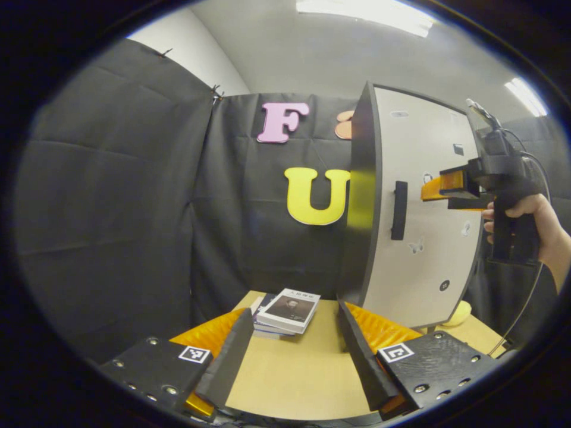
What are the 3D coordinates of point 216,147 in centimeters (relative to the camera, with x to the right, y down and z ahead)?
(-36.5, -39.7, 89.5)

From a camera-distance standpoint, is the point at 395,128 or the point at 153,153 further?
the point at 153,153

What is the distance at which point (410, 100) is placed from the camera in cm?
34.8

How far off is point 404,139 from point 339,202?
1.620 ft

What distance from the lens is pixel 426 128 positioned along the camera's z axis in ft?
1.137

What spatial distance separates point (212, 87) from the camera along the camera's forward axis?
948 millimetres

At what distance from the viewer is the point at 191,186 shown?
0.858 m

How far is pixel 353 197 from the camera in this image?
2.006ft

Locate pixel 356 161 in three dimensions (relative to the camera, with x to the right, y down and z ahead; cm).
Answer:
(23.3, -19.6, 57.5)

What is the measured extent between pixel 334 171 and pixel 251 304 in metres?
0.778

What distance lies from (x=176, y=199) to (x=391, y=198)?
0.833 meters

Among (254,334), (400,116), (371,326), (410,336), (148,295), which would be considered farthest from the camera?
(148,295)

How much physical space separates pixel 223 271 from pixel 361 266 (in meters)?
0.683

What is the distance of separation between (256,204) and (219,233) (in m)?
0.241

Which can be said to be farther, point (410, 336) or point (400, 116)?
point (400, 116)

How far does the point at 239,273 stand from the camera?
0.880 m

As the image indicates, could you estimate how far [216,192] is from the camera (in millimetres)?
874

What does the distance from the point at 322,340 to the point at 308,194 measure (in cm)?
69.3

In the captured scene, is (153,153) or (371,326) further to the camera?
(153,153)

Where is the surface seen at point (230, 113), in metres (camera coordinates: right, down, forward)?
(-0.323, -0.655, 0.925)

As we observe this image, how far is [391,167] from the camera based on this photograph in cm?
36.7

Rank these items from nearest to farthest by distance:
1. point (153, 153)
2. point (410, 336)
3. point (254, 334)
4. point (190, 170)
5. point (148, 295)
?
point (410, 336) < point (254, 334) < point (148, 295) < point (153, 153) < point (190, 170)

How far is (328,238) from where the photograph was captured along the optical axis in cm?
84.8
